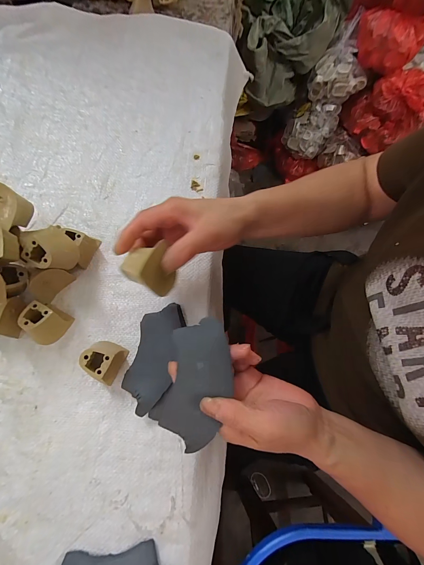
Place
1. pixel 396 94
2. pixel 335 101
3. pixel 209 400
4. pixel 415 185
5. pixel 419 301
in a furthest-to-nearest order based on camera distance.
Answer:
pixel 335 101
pixel 396 94
pixel 415 185
pixel 419 301
pixel 209 400

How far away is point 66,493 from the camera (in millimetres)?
266

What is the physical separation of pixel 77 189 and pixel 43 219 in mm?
63

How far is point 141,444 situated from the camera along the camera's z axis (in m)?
0.279

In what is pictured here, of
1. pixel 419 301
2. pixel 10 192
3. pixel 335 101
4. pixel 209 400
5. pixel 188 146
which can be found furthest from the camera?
pixel 335 101

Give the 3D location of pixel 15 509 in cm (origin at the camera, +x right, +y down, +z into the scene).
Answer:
(-20.0, 23.2, 26.1)

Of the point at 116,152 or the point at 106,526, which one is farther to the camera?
the point at 116,152

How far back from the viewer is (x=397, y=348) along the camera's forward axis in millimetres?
227

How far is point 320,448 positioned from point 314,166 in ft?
4.100

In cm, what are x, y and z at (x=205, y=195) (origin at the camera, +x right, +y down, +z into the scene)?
(-0.9, -12.5, 38.4)

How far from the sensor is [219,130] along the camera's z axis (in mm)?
423

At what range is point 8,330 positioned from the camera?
29.9 cm

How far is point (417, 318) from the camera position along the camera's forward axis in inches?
8.84

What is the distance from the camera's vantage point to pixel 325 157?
1113mm

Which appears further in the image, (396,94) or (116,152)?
(396,94)

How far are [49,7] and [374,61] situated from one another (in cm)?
98.8

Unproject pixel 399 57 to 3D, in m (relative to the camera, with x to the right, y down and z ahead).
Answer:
(0.638, -0.762, 0.895)

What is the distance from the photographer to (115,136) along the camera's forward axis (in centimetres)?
41.4

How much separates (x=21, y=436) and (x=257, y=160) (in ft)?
4.267

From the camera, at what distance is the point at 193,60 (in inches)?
18.54

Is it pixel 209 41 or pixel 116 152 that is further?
pixel 209 41

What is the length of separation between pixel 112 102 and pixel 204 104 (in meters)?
0.148

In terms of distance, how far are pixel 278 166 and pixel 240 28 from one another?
1.967ft
